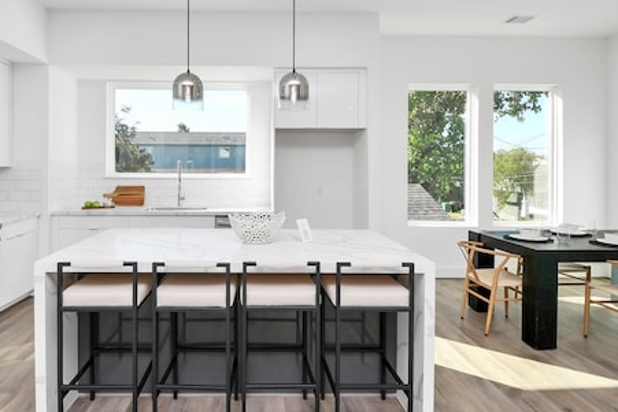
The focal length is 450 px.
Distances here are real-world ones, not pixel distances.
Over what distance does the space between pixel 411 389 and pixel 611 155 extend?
481cm

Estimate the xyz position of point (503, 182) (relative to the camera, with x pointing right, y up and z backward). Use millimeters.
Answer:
(2330, 300, -5778)

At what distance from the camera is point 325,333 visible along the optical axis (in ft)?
9.01

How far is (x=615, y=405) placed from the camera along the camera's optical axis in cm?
281

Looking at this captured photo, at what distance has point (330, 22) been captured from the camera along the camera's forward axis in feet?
14.4

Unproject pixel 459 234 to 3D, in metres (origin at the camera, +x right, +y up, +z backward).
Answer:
(1.76, -0.32, -5.63)

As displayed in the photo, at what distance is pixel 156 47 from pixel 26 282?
2.59 metres

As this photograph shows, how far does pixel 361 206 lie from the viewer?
481cm

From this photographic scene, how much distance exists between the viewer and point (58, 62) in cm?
407

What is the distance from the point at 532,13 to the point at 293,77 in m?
3.24

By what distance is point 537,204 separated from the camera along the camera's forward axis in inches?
231

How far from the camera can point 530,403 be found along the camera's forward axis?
2.79m

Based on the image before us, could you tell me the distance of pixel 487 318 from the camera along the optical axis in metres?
4.04

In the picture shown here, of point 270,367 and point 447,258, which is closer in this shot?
point 270,367

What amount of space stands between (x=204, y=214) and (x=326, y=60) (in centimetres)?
193

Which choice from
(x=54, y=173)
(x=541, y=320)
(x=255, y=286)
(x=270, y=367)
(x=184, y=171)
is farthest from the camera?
(x=184, y=171)

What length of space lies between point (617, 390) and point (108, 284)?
2992 millimetres

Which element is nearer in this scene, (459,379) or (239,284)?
(239,284)

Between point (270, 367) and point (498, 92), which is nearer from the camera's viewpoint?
point (270, 367)

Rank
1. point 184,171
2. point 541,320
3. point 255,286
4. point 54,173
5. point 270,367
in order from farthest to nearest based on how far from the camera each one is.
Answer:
point 184,171, point 54,173, point 541,320, point 270,367, point 255,286

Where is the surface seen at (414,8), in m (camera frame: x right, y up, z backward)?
(1.01, 1.92, -4.40)

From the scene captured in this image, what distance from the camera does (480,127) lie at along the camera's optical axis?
5.54 m

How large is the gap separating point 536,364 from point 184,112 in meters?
4.02
